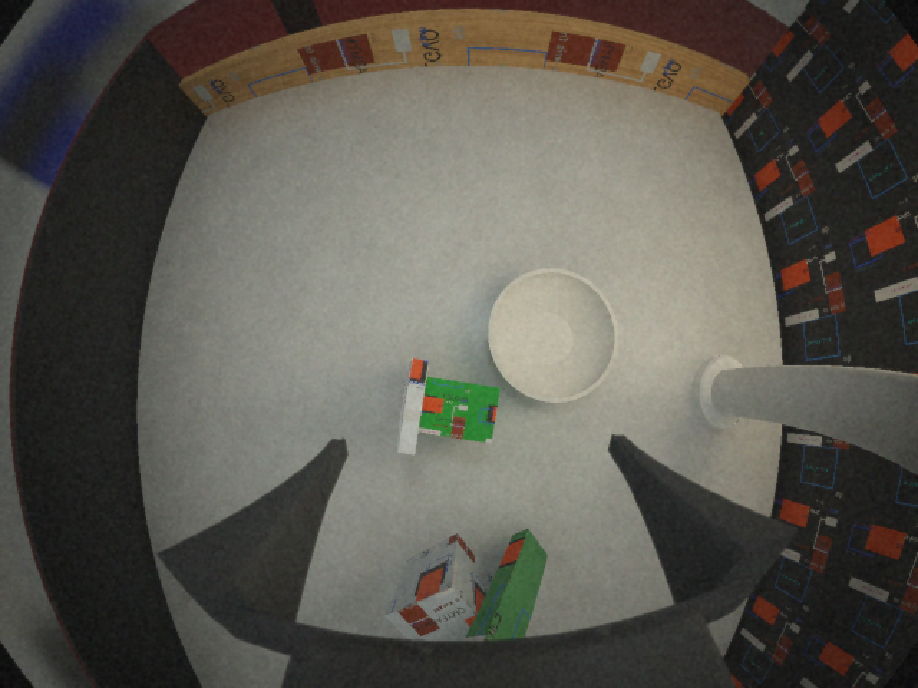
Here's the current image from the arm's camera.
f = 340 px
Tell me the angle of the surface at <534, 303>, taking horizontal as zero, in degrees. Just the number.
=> 35
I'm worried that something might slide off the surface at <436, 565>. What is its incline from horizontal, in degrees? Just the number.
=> 90
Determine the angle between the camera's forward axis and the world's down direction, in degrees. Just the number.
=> 8
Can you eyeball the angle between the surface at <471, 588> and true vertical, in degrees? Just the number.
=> 0
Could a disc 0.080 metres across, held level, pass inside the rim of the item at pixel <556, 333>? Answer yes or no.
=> Yes
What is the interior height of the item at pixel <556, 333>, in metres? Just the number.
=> 0.033
